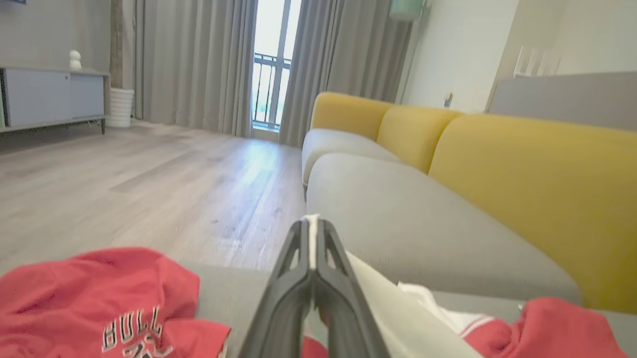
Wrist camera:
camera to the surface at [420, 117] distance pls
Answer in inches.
The range from the camera to the surface at [420, 117] is 75 in.
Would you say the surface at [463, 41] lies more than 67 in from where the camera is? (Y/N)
Y
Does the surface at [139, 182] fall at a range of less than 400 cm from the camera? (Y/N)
Y
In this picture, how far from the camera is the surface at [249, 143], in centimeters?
The surface at [249, 143] appears at a camera distance of 329 cm.
